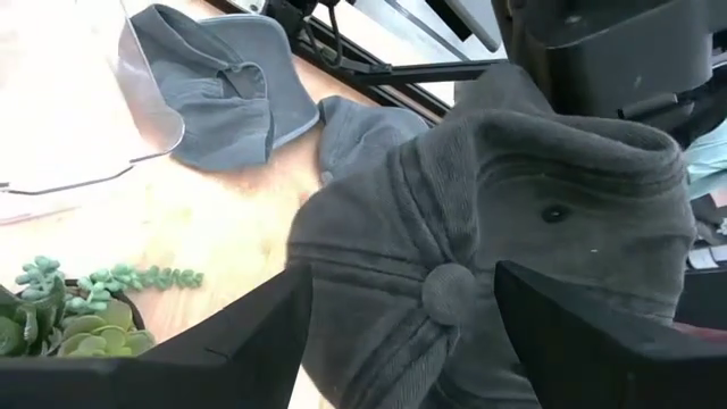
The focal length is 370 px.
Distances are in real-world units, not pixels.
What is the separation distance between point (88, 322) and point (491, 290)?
27.2 cm

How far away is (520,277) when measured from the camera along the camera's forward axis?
9.0 centimetres

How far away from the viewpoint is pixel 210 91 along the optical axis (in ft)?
1.40

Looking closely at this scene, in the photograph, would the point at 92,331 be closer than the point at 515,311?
No

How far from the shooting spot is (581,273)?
118 millimetres

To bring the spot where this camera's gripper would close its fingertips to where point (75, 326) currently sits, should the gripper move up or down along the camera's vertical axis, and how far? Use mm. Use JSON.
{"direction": "down", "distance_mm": 59}

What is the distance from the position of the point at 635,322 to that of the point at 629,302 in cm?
6.4

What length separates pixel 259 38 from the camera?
466 mm

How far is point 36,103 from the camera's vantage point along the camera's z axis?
0.35m

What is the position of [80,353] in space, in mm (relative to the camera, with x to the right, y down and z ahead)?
(-192, 97, 243)

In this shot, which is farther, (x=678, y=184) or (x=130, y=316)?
(x=130, y=316)

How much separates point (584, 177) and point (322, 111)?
44.1 cm

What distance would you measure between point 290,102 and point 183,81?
0.432 ft

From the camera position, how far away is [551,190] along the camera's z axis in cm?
11.3

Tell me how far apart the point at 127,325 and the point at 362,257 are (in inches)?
9.83

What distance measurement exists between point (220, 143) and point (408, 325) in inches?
14.72

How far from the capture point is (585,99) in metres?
0.13

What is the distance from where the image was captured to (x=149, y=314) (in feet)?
1.12

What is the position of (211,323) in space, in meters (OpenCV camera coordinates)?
(-0.029, 0.022, 0.069)

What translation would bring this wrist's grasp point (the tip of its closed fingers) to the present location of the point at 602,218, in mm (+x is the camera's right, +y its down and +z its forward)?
(63, -16, 4)

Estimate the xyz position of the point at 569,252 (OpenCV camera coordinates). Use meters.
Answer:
(0.065, 0.014, 0.118)

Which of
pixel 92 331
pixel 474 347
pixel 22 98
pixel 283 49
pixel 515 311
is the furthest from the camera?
pixel 283 49

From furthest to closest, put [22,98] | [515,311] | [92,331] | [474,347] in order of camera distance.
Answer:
[22,98] → [92,331] → [474,347] → [515,311]

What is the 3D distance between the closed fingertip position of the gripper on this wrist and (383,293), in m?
0.009

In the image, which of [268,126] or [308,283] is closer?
[308,283]

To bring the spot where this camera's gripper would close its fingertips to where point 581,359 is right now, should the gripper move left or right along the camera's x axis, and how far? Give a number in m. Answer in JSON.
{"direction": "right", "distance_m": 0.030}

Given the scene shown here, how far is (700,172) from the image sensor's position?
1378 millimetres
